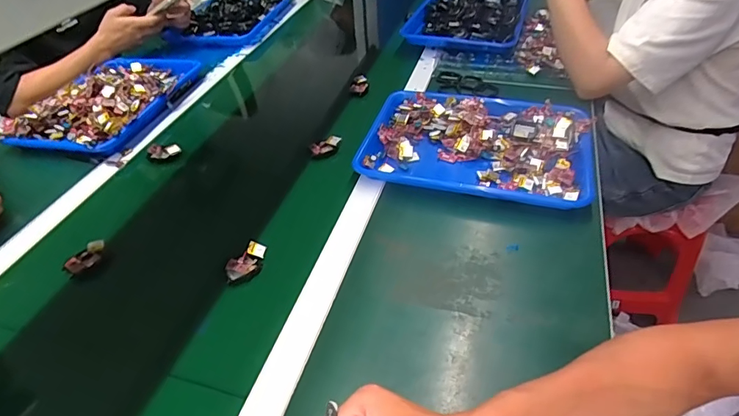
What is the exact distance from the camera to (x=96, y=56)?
1.038 m

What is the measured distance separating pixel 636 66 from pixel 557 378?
593 millimetres

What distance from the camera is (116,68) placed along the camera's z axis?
3.172 feet

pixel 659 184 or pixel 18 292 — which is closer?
pixel 18 292

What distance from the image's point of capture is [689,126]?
34.32 inches

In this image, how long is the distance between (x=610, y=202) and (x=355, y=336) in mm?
715

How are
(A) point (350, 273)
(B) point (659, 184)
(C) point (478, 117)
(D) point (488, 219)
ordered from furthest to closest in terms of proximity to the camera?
1. (B) point (659, 184)
2. (C) point (478, 117)
3. (D) point (488, 219)
4. (A) point (350, 273)

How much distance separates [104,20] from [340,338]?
932 mm

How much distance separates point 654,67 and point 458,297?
543 mm

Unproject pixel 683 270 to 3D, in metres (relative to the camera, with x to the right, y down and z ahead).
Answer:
(0.764, 0.153, 1.118)

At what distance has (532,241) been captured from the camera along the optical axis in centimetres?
58.1

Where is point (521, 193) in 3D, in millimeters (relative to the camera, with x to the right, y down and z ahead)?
(202, -19, 607)

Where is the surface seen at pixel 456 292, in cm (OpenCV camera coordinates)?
(10.0, 9.6, 52.6)

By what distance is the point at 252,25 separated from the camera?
1.156 metres

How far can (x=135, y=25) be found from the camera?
1019 millimetres

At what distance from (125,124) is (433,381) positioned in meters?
0.678

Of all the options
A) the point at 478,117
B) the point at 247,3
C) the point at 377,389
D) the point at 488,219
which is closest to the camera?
the point at 377,389

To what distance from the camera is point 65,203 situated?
0.694m

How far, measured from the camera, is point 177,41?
3.730 ft

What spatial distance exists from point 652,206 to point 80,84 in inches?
46.71

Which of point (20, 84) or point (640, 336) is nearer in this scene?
point (640, 336)

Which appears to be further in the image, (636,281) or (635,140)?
(636,281)

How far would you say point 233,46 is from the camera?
1069 mm
